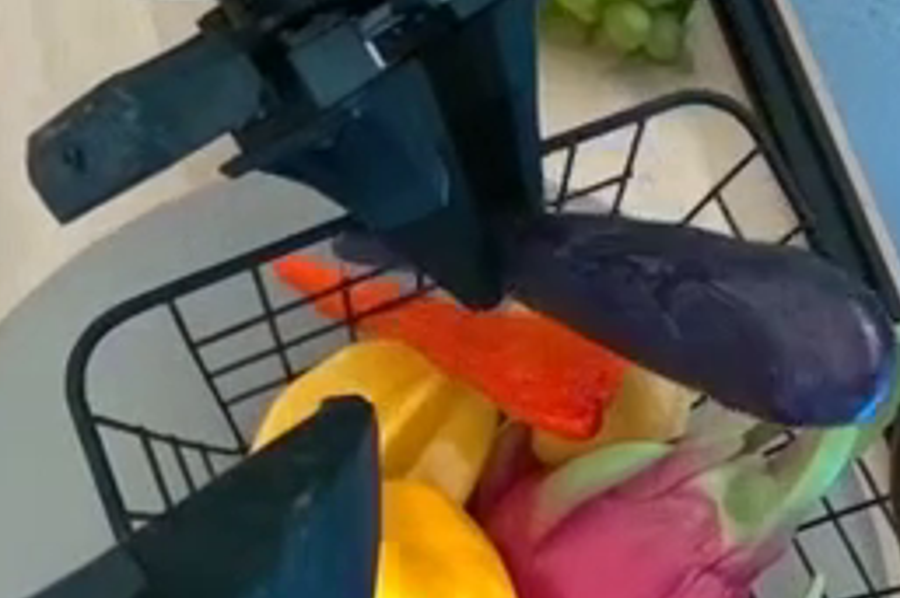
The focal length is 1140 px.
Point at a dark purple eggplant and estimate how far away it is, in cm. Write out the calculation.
Position in the image: (698, 302)
Edges: (683, 386), (715, 232)
Size in pixels = √((715 − 683)² + (386 − 232)²) = 157 px
Actual size ≈ 3.4 cm
Depth = focal length × actual size / size in pixels = 1140 × 3.4 / 157 = 24.7 cm
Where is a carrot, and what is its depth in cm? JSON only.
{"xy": [478, 347], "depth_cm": 36.7}
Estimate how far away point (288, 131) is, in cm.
26.2
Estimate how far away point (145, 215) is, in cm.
44.8
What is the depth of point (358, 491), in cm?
9.6
